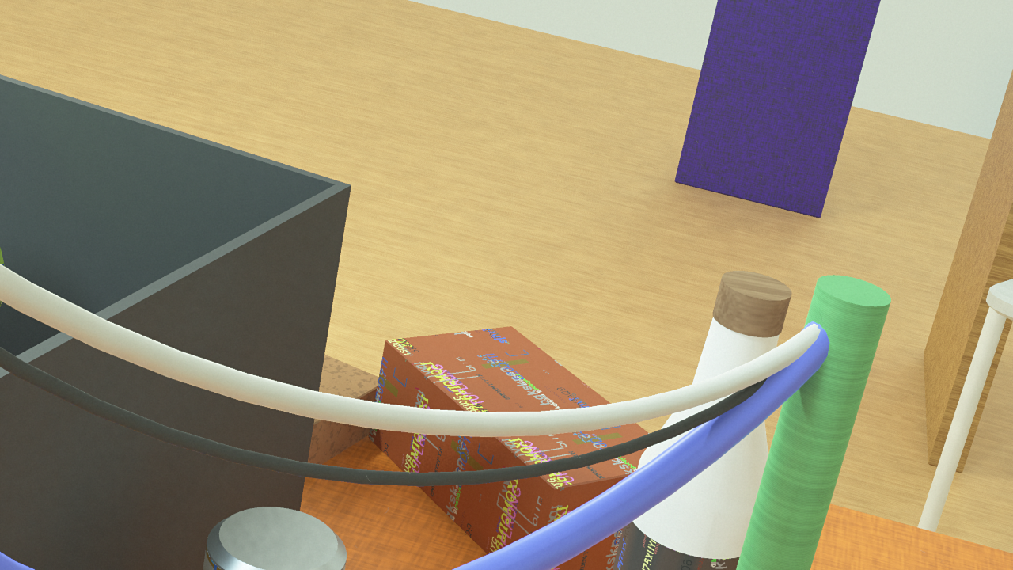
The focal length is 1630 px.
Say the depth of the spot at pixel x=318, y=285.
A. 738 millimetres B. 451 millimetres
A. 738 millimetres
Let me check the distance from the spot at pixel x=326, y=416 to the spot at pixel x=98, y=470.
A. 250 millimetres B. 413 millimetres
A. 250 millimetres
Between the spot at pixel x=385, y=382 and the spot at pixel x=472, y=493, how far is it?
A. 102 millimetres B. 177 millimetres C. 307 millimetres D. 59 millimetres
A. 102 millimetres
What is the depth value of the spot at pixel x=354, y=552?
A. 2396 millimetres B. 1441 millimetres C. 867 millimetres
C. 867 millimetres
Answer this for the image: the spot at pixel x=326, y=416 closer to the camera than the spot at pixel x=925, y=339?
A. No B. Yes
B. Yes
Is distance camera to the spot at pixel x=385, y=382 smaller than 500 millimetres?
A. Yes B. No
B. No
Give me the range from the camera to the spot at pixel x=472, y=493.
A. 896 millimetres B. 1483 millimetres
A. 896 millimetres
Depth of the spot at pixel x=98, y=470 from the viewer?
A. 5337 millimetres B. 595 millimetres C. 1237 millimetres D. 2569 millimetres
B. 595 millimetres
